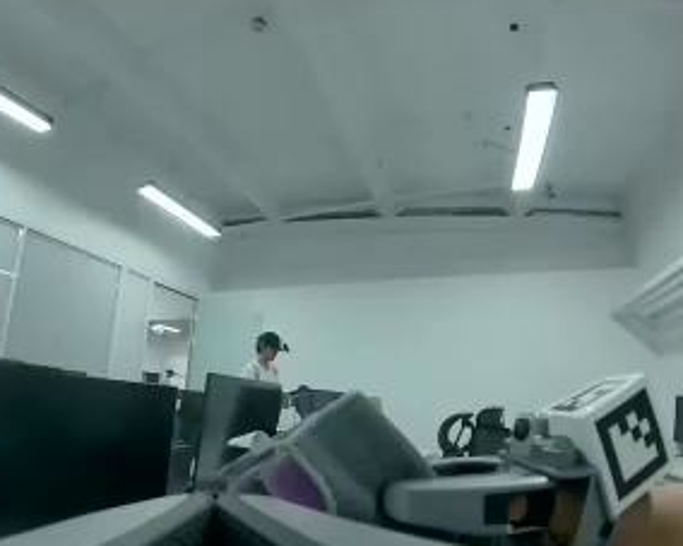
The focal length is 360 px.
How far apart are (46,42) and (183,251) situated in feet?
9.614

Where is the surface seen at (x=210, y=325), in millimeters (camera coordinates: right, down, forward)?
(-1681, 686, 4505)

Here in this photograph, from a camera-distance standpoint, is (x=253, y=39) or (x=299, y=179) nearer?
(x=253, y=39)

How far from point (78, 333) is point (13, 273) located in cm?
85.9

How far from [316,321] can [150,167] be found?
8.911 feet

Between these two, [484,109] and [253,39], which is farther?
[484,109]

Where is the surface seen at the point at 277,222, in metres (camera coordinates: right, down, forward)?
(-0.812, -0.676, 4.795)

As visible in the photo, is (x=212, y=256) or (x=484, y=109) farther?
(x=212, y=256)

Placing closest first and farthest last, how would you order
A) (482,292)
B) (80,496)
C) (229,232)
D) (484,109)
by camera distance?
1. (80,496)
2. (484,109)
3. (482,292)
4. (229,232)

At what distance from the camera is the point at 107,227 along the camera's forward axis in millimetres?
3220

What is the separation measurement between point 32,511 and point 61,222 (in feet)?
10.841

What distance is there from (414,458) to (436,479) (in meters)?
0.022

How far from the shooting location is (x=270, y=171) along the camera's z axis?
4081 millimetres

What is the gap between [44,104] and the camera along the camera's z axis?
2.437 m

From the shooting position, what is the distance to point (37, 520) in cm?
29.3

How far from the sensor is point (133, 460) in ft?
1.472

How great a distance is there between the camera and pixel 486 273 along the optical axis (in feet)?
14.044

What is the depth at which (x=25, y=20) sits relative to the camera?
175.4cm

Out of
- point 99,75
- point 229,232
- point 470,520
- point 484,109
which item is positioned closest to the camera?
point 470,520

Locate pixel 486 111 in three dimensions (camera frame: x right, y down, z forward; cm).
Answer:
(129.8, -136.8, 318.4)

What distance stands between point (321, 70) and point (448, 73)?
3.253 ft

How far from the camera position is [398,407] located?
3.907 meters

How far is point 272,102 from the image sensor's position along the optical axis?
122.43 inches
